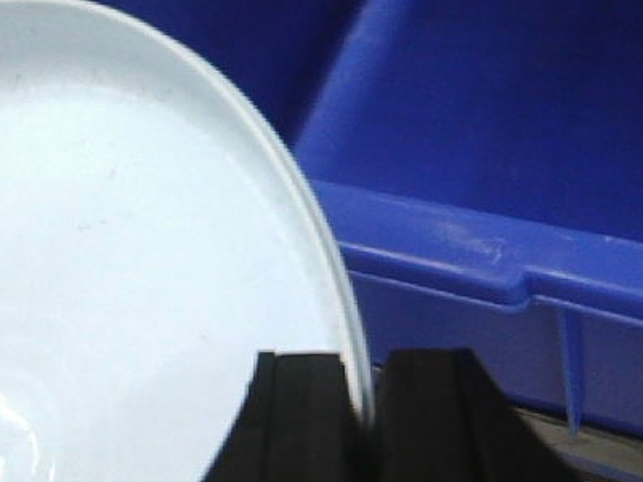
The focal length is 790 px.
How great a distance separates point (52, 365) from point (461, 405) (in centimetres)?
9.5

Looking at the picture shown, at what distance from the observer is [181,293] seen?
15.1 cm

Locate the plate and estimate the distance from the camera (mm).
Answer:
(60, 313), 163 mm

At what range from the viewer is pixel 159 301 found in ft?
0.503

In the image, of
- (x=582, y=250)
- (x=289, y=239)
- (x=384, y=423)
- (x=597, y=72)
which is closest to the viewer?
(x=384, y=423)

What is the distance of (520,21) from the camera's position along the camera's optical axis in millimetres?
515

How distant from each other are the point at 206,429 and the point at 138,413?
15 millimetres

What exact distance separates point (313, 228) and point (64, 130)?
0.071 metres

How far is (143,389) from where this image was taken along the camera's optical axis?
152mm

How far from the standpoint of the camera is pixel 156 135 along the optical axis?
0.500 feet

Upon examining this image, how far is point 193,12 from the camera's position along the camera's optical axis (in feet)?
1.419

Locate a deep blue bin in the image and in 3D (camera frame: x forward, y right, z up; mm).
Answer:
(619, 71), at (472, 181, 103)

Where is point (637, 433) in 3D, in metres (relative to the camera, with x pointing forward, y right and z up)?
(0.343, 0.135, -0.082)

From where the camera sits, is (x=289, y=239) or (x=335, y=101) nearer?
(x=289, y=239)

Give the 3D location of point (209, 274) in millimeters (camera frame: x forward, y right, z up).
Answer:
(148, -21, -6)

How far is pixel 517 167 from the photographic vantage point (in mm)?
454

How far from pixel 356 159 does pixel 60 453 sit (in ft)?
1.146

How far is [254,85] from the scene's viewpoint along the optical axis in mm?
488

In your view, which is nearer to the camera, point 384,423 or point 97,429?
point 384,423
